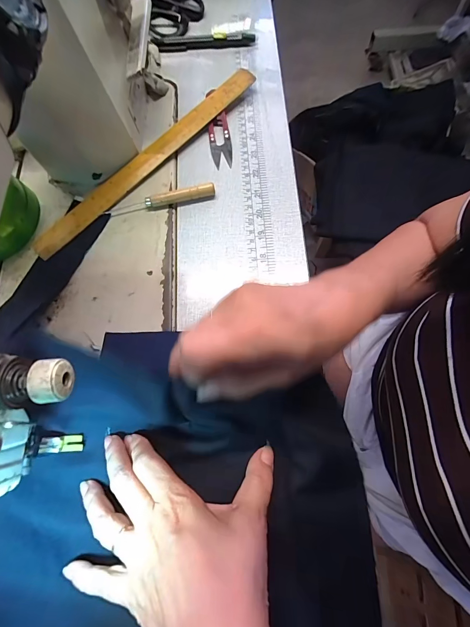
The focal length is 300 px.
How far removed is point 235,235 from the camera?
0.977 ft

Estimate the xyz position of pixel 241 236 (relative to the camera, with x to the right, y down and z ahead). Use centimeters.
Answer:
(0.6, -7.6, 29.8)

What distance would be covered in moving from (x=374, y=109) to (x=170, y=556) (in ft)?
3.27

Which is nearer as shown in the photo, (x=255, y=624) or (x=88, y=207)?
(x=255, y=624)

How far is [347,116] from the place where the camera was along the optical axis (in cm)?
78.5

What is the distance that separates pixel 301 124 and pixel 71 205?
714mm

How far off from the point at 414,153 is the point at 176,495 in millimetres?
896

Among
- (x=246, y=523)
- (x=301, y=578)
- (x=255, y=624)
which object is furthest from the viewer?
(x=301, y=578)

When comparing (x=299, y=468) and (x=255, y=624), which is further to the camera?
(x=299, y=468)

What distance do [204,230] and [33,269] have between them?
17.3 cm

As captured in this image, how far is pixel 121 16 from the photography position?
0.29 m

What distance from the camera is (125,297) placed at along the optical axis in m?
0.28

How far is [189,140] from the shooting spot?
0.33 m

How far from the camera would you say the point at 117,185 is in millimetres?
316

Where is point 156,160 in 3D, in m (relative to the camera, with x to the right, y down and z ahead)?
(-0.084, -0.163, 0.322)

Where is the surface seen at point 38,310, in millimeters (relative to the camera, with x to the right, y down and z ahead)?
(-185, -3, 284)

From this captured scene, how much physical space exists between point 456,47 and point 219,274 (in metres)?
1.59

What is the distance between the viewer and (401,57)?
4.300ft

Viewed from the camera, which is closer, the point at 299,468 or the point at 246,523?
the point at 246,523

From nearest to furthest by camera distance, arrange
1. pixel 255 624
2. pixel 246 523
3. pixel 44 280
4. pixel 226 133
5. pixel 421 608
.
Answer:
pixel 255 624, pixel 246 523, pixel 44 280, pixel 226 133, pixel 421 608

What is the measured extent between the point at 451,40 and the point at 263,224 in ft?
5.16

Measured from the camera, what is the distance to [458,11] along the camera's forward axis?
119.4cm

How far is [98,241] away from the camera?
30.2 centimetres
